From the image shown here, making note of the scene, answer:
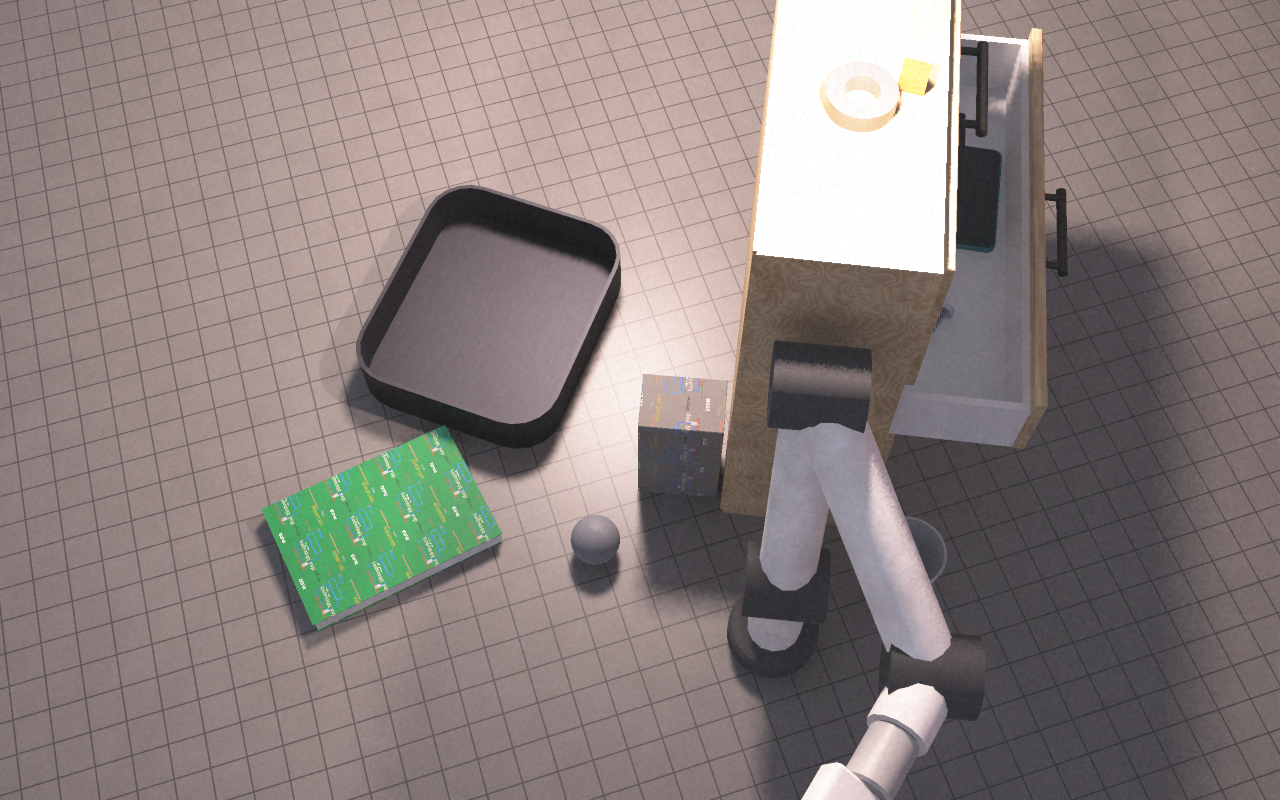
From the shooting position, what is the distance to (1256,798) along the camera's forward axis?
150.2cm

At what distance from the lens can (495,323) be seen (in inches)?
69.91

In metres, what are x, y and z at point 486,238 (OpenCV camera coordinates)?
(-0.201, -0.211, 1.836)

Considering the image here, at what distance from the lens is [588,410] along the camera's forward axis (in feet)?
5.646

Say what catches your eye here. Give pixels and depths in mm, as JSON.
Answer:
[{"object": "bin", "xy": [491, 316], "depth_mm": 1780}, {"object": "box", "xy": [681, 434], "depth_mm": 1527}]

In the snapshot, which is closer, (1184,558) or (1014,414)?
(1014,414)

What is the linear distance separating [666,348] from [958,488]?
396mm

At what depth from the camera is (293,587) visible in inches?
63.52

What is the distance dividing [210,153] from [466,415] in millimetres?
573

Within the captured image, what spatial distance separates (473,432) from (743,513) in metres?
0.339

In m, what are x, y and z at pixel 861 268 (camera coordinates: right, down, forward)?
(0.186, -0.110, 1.176)

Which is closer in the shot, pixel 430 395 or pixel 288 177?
pixel 430 395

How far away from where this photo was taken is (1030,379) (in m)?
1.398

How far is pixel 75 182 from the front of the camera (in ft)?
6.175

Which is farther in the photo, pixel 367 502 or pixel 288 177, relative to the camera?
pixel 288 177

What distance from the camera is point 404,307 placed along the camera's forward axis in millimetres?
1787

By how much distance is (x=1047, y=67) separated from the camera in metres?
1.977

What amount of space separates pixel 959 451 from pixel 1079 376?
0.626 ft
